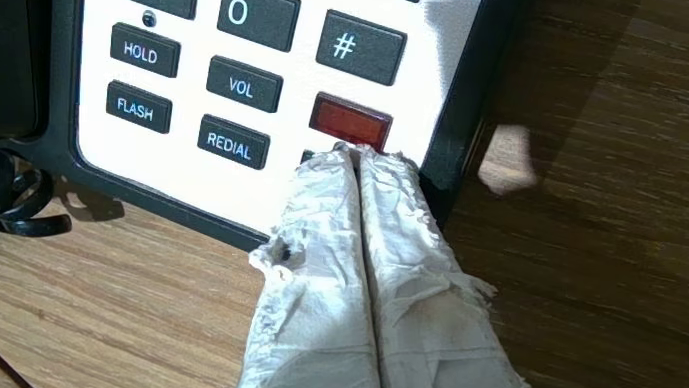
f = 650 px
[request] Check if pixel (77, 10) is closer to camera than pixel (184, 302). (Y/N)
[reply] Y.
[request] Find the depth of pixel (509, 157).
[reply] 14.0 centimeters.
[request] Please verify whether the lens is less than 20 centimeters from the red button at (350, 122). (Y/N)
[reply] Y.
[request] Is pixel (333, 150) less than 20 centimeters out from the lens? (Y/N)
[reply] Y.
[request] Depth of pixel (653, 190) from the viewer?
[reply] 13.6 centimeters.
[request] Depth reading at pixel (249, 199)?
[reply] 13.6 centimeters.
